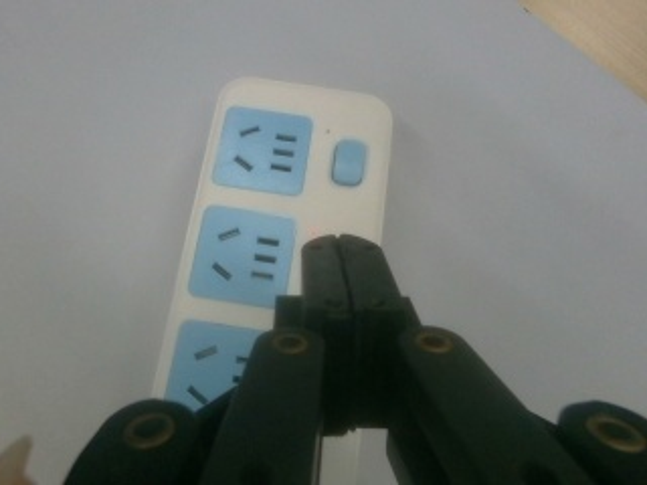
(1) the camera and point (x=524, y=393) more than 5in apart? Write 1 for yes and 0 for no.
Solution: 1
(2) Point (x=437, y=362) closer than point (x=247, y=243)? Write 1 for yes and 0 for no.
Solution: 1
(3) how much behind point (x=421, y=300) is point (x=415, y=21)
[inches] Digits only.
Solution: 1.4
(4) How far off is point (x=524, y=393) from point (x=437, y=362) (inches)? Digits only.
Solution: 5.5
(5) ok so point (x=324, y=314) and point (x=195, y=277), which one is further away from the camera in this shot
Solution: point (x=195, y=277)
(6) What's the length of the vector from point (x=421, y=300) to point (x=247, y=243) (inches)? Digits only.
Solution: 3.1
